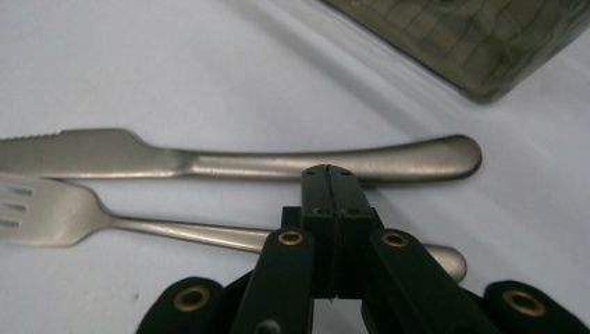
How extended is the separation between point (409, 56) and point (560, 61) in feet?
0.212

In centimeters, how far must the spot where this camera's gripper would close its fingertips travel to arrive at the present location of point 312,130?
2.2

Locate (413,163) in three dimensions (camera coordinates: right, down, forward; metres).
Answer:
(0.044, -0.001, 0.113)

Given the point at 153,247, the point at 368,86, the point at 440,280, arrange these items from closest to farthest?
the point at 440,280 → the point at 153,247 → the point at 368,86

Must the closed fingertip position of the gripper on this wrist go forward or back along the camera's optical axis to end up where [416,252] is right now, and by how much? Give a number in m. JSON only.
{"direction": "back", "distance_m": 0.049}

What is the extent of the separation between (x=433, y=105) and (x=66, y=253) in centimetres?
14.8

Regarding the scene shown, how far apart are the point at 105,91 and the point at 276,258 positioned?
0.111 meters

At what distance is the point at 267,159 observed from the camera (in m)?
0.114

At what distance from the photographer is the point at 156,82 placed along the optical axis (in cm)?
12.7

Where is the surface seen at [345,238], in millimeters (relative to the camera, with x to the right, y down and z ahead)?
(12, 17, 73)

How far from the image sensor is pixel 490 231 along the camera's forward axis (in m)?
0.106

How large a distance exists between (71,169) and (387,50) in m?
0.137

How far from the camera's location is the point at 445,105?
0.123m

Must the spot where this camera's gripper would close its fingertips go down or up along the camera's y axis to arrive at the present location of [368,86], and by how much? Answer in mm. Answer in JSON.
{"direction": "up", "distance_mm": 40}

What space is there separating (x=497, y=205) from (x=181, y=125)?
0.123 m

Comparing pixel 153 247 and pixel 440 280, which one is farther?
pixel 153 247

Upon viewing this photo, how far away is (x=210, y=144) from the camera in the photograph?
0.388ft

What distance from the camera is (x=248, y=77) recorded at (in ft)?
0.421

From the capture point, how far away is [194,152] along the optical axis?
0.378 feet

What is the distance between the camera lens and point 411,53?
127 millimetres

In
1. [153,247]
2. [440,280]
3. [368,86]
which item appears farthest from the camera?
[368,86]

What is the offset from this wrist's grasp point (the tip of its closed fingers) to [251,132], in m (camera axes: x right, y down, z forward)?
(-0.026, -0.020, 0.007)

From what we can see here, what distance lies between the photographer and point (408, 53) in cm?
13.1

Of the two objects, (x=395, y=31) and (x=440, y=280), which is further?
(x=395, y=31)

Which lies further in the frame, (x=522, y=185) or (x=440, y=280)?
(x=522, y=185)

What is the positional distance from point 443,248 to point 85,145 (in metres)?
0.138

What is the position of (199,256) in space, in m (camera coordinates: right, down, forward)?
(-0.033, 0.031, 0.104)
